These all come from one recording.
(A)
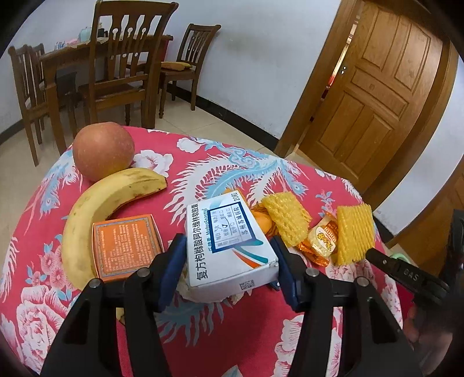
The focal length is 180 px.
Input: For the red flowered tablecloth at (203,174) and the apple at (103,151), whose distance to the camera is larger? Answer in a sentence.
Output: Depth comparison of the red flowered tablecloth at (203,174) and the apple at (103,151): the farther is the red flowered tablecloth.
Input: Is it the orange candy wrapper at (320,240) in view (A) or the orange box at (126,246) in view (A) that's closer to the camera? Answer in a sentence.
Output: Of the orange candy wrapper at (320,240) in view (A) and the orange box at (126,246) in view (A), nearest the camera position is the orange box.
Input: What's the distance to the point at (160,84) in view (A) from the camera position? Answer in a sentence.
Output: From where the picture was taken, the point at (160,84) in view (A) is about 47.3 inches away.
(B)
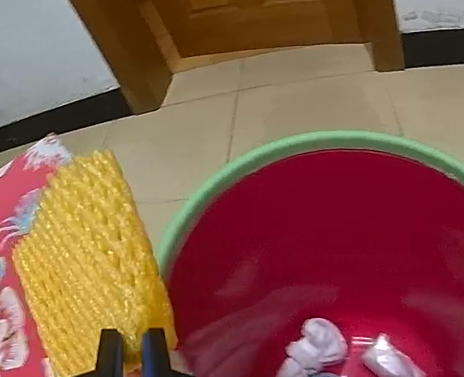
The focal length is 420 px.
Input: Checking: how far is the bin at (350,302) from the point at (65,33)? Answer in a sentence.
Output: The direct distance between the bin at (350,302) and the point at (65,33) works out to 51.5 inches.
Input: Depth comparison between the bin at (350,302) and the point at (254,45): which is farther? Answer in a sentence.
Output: For the bin at (350,302) versus the point at (254,45), the deeper object is the point at (254,45).
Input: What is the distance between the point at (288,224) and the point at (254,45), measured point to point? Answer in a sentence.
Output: The distance of the point at (288,224) from the point at (254,45) is about 54.8 inches.
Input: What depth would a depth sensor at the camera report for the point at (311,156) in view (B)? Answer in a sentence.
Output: The camera is separated from the point at (311,156) in view (B) by 12.0 inches.
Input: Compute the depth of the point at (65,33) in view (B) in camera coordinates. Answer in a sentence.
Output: Seen from the camera, the point at (65,33) in view (B) lies at a depth of 51.3 inches.
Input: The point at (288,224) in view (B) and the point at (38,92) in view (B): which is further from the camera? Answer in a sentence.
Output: Of the point at (288,224) in view (B) and the point at (38,92) in view (B), the more distant from the viewpoint is the point at (38,92) in view (B).
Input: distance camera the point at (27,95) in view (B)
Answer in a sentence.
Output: The range from the camera to the point at (27,95) in view (B) is 59.4 inches.
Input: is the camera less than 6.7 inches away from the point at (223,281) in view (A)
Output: yes
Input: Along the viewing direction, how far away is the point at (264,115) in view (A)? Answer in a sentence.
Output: The camera is separated from the point at (264,115) in view (A) by 53.7 inches.
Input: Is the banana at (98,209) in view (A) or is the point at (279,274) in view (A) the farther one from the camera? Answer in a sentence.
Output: Of the banana at (98,209) in view (A) and the point at (279,274) in view (A), the one sitting further away is the banana at (98,209) in view (A).
